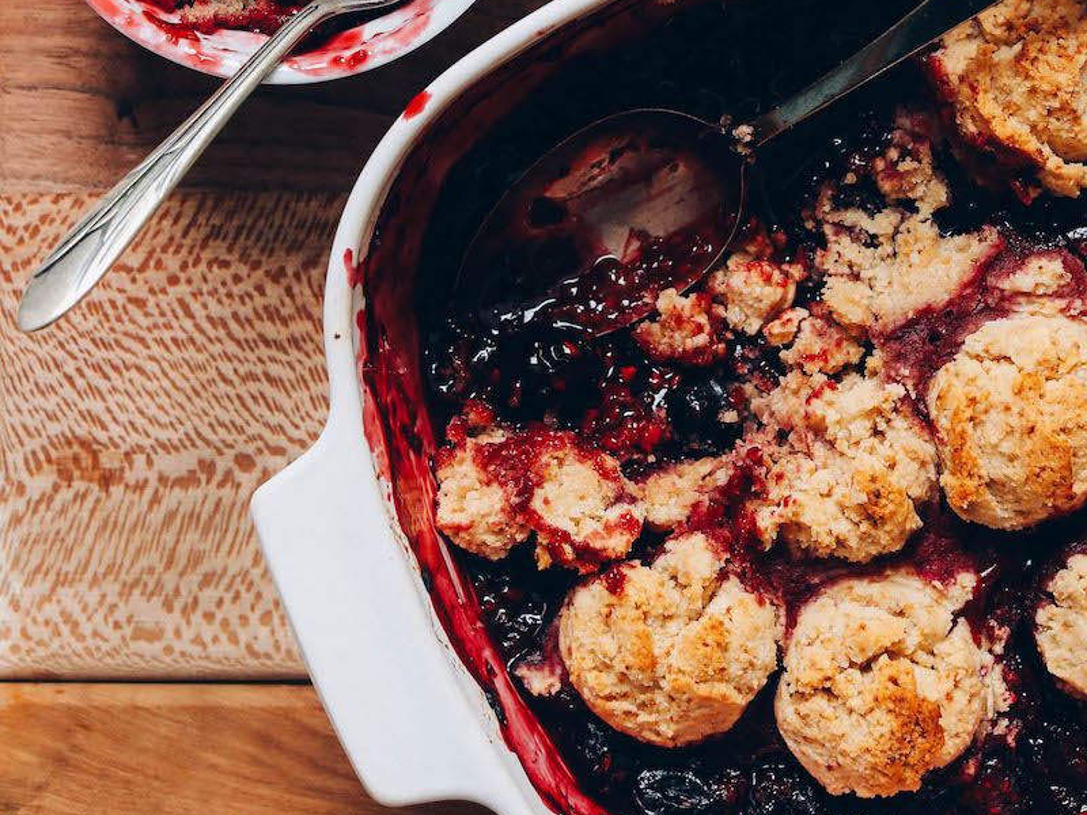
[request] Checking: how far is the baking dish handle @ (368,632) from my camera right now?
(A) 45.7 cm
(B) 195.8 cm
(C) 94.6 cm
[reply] (A)
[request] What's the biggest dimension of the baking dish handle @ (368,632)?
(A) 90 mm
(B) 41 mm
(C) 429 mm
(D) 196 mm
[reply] (A)
